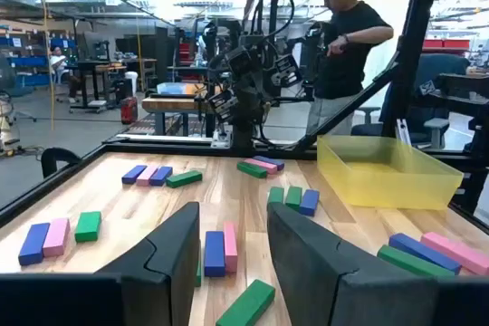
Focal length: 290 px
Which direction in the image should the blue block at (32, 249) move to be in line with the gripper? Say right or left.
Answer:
right
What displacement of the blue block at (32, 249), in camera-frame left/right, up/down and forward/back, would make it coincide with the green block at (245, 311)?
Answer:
right 25.8 cm, down 3.7 cm, back 8.2 cm
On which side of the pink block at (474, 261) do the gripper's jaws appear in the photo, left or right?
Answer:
left
